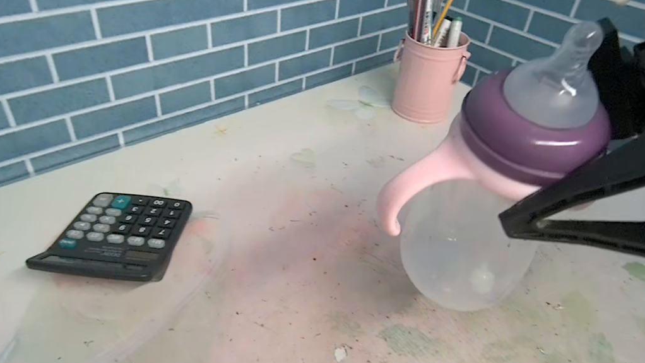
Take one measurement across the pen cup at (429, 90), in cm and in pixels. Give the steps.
Physical size ≈ 11.2 cm
Opposite edges: (428, 122), (432, 47)
Apparent size = √((432 − 428)² + (122 − 47)²) = 75 px
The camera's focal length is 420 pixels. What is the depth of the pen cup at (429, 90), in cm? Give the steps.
Distance = focal length × physical size ÷ apparent size = 420 × 11.2 ÷ 75 = 62.7 cm
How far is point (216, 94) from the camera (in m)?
0.69
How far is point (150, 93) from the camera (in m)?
0.62
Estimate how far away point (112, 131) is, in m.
0.61
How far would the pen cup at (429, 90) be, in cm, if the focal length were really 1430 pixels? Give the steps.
Distance = focal length × physical size ÷ apparent size = 1430 × 11.2 ÷ 75 = 213.5 cm
